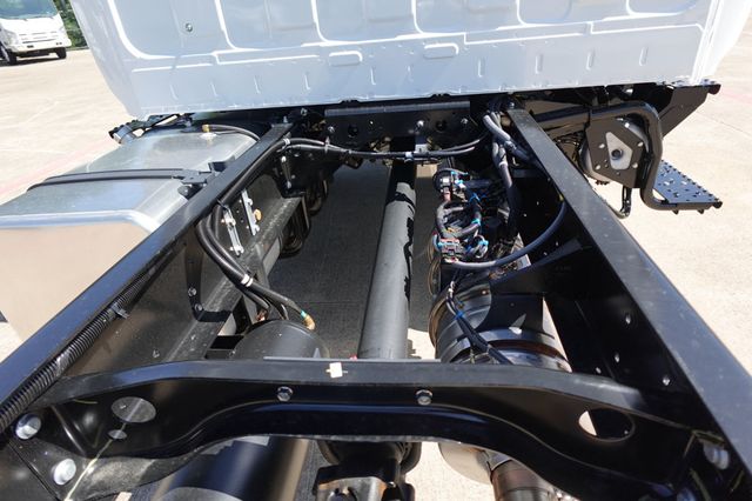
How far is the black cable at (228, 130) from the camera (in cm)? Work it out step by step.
Edge pixels: (201, 126), (258, 135)
True span: about 21.1 cm
Span in pixels = sqrt((258 - 201)^2 + (135 - 126)^2) = 58 px
Focal length: about 420 px
Distance = focal length * true span / span in pixels = 420 * 21.1 / 58 = 152.8 cm
